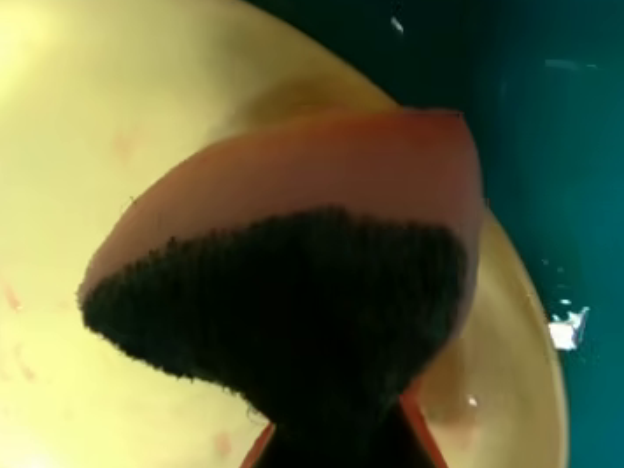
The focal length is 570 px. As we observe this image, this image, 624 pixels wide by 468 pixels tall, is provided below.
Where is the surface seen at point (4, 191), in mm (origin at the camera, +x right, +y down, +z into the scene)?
(-70, -10, 133)

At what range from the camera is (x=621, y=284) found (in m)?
0.113

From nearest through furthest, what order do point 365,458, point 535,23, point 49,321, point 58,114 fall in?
1. point 365,458
2. point 535,23
3. point 58,114
4. point 49,321

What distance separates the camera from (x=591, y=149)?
0.103m

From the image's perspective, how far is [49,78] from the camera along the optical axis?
0.385 ft

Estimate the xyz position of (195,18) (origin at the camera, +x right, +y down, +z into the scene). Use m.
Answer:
(-0.022, -0.040, 0.105)

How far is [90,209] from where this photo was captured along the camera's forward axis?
13.0 cm

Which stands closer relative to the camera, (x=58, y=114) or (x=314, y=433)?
(x=314, y=433)

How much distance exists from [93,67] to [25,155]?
0.028m

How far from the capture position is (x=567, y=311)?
0.118m

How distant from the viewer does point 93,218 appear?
13.0 centimetres

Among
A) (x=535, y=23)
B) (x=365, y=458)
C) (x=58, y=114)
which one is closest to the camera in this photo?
(x=365, y=458)

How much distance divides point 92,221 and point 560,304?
0.342ft

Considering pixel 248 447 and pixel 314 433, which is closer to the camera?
pixel 314 433

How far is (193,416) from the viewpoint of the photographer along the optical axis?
0.150 m

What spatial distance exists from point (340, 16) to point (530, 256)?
0.061m

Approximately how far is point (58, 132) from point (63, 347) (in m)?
0.058

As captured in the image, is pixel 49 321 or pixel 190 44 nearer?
pixel 190 44

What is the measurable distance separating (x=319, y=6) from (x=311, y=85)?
0.58 inches

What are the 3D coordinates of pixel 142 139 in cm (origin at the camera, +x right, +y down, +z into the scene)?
(-3.5, -2.0, 11.9)

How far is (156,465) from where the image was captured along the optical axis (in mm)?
160

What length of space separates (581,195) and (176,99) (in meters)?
0.082

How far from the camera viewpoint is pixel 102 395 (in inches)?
6.08
